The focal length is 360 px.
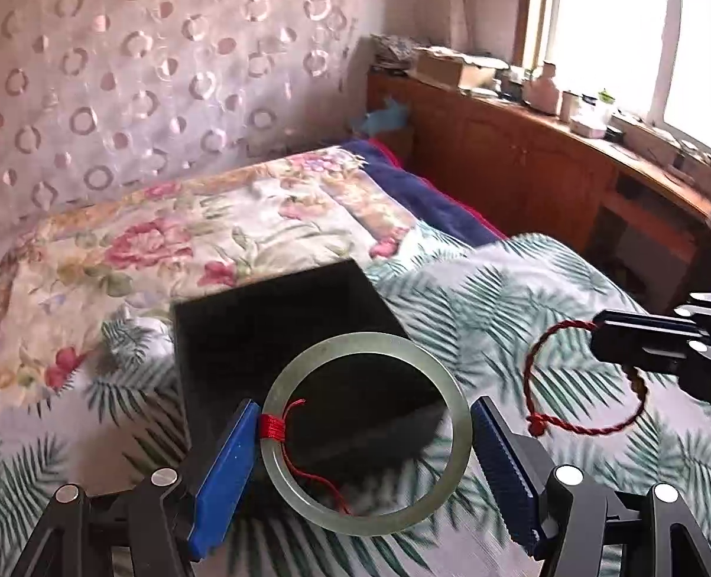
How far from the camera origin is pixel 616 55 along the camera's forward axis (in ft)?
3.492

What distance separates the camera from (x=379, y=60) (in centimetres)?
187.1

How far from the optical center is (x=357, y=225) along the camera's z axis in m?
0.935

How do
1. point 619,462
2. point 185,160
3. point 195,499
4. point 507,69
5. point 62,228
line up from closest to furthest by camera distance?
1. point 195,499
2. point 619,462
3. point 62,228
4. point 507,69
5. point 185,160

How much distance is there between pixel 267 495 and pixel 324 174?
3.784 ft

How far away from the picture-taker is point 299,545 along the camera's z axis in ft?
0.514

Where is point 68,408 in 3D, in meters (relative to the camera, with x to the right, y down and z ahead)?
(-0.222, 0.088, 0.203)

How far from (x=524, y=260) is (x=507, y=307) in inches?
3.38

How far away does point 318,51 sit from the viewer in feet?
5.490

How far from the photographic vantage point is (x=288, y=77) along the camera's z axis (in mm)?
1703

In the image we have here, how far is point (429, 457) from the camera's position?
199 mm

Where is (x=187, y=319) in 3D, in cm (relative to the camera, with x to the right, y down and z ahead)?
(-10.6, 1.8, 21.3)

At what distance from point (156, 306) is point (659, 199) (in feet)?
4.719

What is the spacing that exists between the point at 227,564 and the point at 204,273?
27.73 inches

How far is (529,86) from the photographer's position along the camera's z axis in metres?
1.340

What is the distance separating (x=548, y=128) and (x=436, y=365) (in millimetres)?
1370

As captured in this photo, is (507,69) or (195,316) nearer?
(195,316)

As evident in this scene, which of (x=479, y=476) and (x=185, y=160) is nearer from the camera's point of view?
(x=479, y=476)

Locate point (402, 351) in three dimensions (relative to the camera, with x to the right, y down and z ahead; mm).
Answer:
(16, 22, 126)

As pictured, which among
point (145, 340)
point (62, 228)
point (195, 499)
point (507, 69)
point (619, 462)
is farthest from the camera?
point (507, 69)

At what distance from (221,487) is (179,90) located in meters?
1.937

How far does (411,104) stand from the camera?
171.8cm

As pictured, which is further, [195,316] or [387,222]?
[387,222]
